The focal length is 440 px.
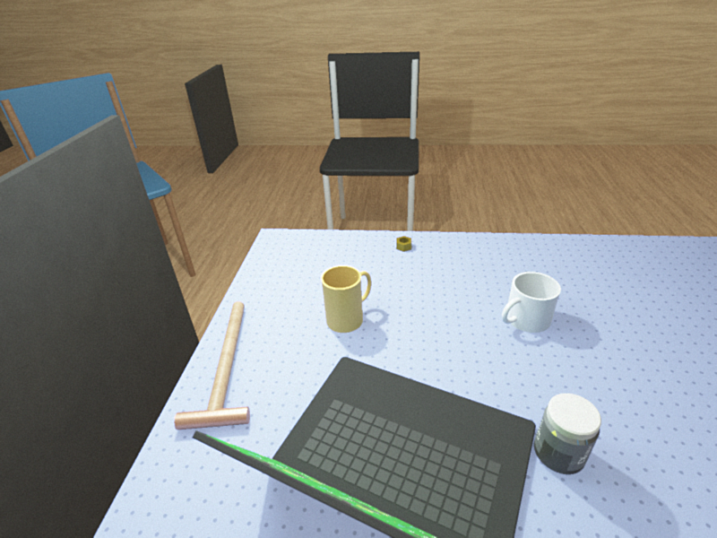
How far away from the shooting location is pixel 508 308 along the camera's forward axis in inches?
31.39

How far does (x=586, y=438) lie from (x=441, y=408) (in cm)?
20.6

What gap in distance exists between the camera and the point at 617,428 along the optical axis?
2.174 ft

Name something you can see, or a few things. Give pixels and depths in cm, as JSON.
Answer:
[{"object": "hammer", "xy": [220, 386], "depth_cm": 72.7}, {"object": "laptop", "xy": [402, 455], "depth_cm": 62.7}, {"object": "mug", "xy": [344, 299], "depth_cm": 80.3}, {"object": "jar", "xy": [567, 433], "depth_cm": 56.1}]

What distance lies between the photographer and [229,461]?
64.5 centimetres

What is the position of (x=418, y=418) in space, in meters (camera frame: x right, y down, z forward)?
(0.091, 0.229, 0.677)

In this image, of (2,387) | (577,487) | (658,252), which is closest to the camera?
(577,487)

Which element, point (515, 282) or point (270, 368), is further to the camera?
point (515, 282)

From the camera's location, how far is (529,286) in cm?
86.8

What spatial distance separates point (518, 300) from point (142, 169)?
1827mm

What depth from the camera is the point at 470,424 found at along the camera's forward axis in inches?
26.15

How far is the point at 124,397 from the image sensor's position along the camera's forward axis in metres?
1.10

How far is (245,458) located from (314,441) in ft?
0.75

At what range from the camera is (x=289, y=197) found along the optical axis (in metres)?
2.75

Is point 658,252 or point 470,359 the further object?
point 658,252

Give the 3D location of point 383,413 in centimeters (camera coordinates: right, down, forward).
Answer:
(3.8, 22.5, 68.6)

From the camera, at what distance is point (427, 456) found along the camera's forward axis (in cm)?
62.5

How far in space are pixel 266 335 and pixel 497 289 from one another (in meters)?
0.49
